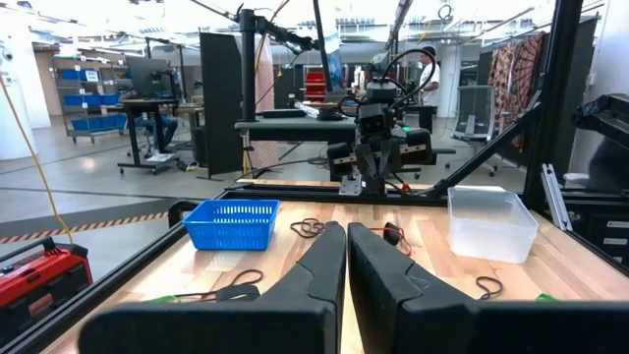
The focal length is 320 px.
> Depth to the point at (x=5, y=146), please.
177.3 inches.
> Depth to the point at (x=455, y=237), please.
20.6 inches.
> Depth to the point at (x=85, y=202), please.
127.2 inches.
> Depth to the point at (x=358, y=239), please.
3.6 inches.
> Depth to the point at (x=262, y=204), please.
24.7 inches.
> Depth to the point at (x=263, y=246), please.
21.4 inches.
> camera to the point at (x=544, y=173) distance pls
26.7 inches.
